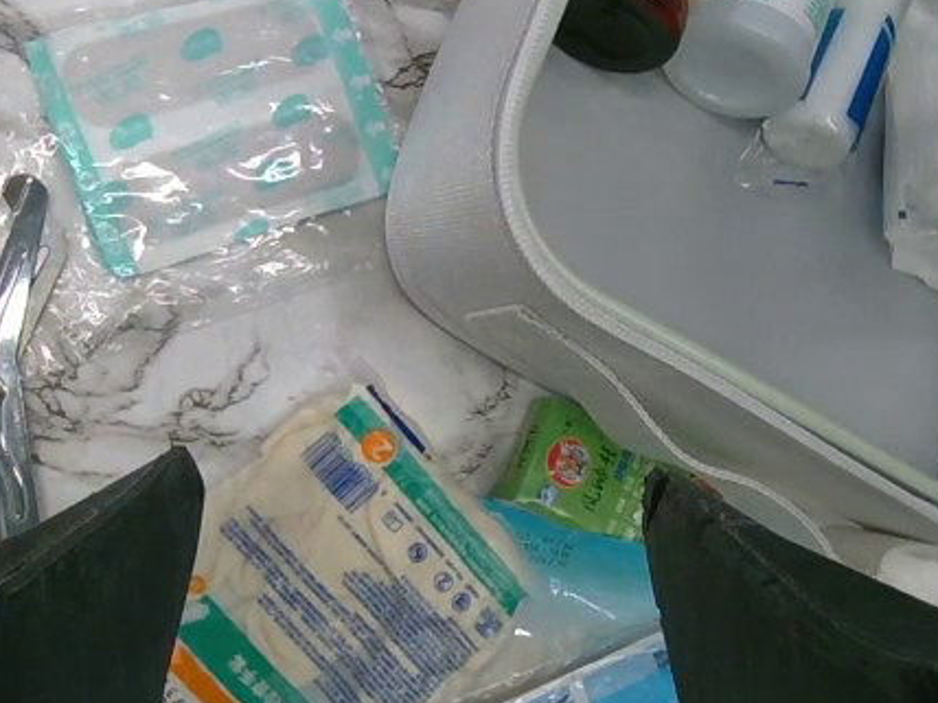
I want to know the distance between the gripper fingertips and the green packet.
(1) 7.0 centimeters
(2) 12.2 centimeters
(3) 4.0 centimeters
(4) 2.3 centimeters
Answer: 2
